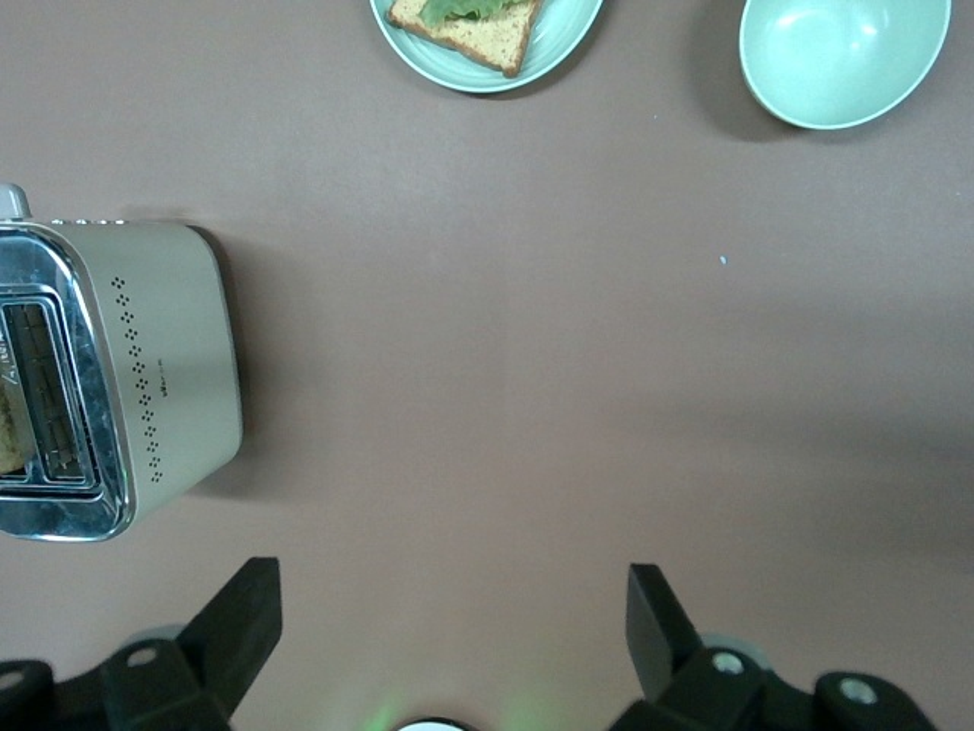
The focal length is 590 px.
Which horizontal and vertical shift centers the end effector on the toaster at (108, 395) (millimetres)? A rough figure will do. Translate 273 millimetres to the left and 22 millimetres up.
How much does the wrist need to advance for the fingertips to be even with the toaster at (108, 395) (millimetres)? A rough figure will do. Around 271 millimetres forward.
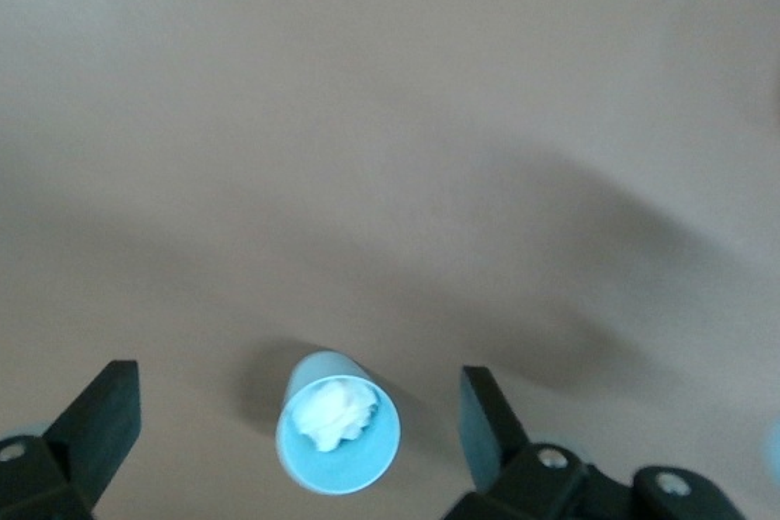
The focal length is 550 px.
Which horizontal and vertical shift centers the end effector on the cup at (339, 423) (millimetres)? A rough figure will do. Translate 13 millimetres to the right and 124 millimetres down.
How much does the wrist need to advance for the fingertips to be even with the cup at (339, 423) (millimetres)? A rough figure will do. Around 212 millimetres forward.
